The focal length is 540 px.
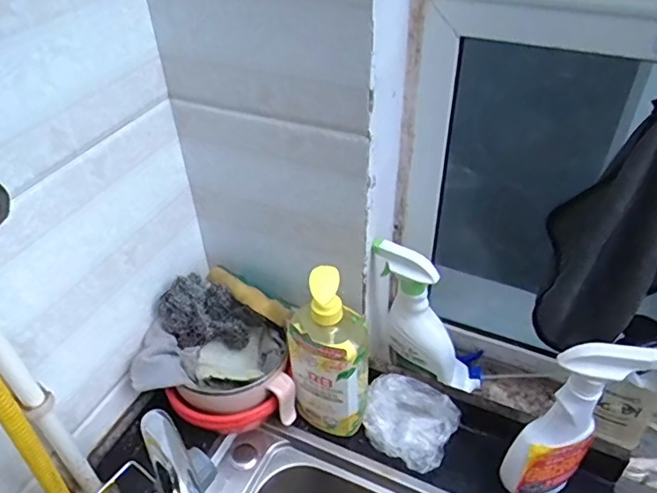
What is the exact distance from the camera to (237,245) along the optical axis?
745 millimetres

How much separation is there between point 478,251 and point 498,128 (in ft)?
0.840

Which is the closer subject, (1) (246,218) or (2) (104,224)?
(2) (104,224)

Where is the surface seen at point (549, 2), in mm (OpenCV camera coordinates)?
(197, -217, 478)

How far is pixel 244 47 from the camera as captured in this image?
0.544 meters

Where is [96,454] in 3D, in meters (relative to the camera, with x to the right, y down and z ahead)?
(-0.288, 0.258, 0.667)

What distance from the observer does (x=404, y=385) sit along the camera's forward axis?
0.729m

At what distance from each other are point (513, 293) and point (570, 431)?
0.380 m

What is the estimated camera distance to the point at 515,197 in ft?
3.944

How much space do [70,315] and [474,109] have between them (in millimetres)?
772

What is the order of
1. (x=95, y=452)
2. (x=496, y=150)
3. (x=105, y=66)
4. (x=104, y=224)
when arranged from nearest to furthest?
(x=105, y=66)
(x=104, y=224)
(x=95, y=452)
(x=496, y=150)

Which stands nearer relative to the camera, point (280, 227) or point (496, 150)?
point (280, 227)

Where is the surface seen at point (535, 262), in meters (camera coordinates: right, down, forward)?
(0.421, 0.033, 1.091)

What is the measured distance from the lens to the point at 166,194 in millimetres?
683

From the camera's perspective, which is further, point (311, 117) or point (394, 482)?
point (394, 482)

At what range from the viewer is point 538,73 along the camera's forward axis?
0.656 metres

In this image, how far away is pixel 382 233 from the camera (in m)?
0.751

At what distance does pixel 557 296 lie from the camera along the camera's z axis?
62.5cm

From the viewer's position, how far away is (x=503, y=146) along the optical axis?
1084mm

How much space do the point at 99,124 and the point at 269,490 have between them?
561 mm

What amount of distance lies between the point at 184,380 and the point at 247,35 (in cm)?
40.9

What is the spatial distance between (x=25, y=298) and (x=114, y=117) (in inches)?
7.96

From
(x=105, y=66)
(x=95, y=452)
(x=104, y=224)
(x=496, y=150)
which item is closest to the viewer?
(x=105, y=66)
